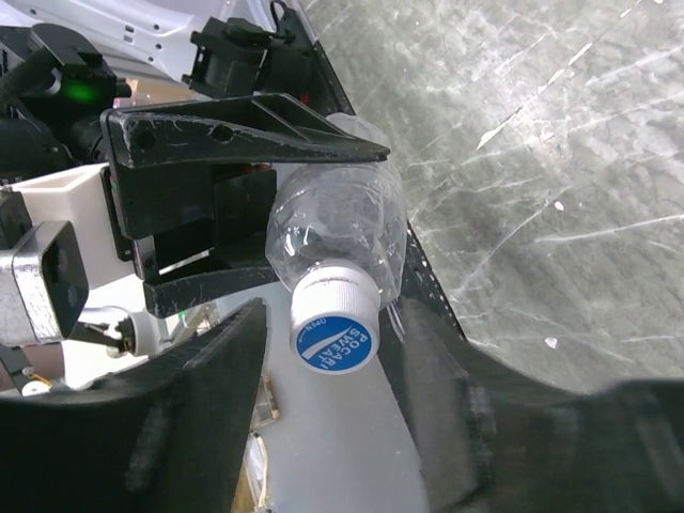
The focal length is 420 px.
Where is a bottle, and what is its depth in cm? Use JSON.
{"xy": [336, 237], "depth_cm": 16.0}
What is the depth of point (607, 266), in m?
0.29
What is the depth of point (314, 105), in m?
0.54
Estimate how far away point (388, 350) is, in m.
0.46
